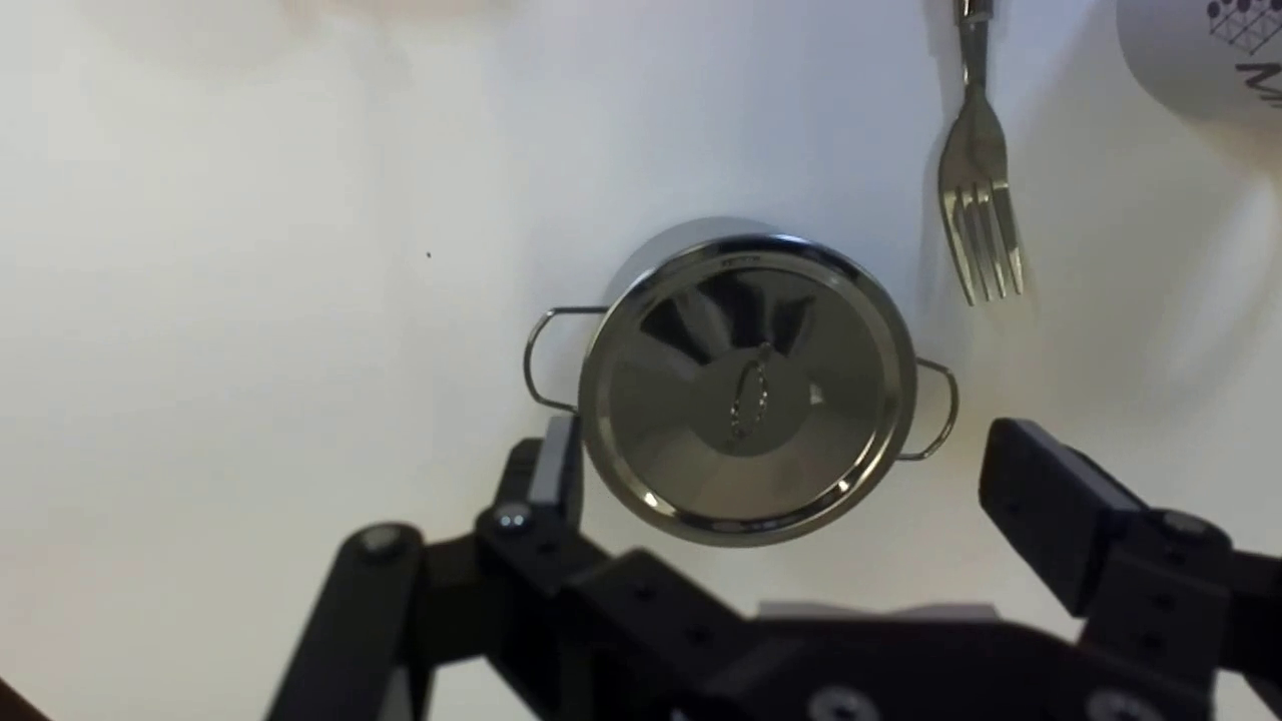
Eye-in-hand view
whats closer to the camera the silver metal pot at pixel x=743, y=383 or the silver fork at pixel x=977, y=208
the silver metal pot
